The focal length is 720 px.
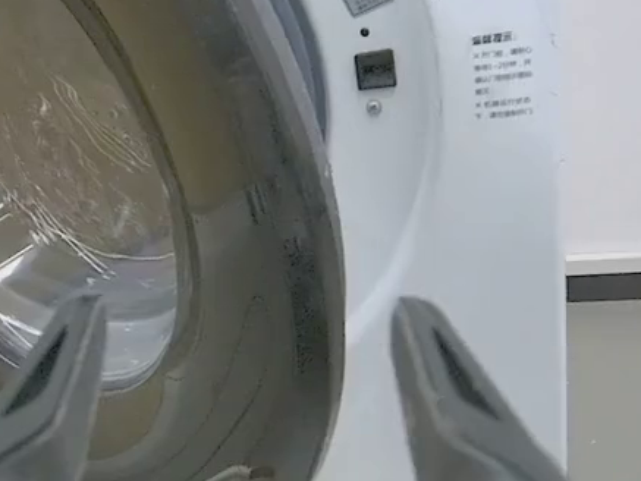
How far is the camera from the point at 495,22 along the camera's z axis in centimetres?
38.6

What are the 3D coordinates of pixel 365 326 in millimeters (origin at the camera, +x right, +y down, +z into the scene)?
(29, 58, 488)

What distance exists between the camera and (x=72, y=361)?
0.093 m

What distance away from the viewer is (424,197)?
446 millimetres

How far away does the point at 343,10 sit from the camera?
1.360ft

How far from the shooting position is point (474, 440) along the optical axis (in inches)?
3.37

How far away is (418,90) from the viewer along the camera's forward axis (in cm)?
42.6

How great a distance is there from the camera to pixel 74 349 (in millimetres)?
96

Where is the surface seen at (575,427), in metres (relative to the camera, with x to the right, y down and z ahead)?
(0.278, 0.207, 0.816)

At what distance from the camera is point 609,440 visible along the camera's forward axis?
0.790m

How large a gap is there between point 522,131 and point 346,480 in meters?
0.299

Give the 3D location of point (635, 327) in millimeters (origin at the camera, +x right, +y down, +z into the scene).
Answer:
(396, 112, 957)

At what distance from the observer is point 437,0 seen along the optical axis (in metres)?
0.386
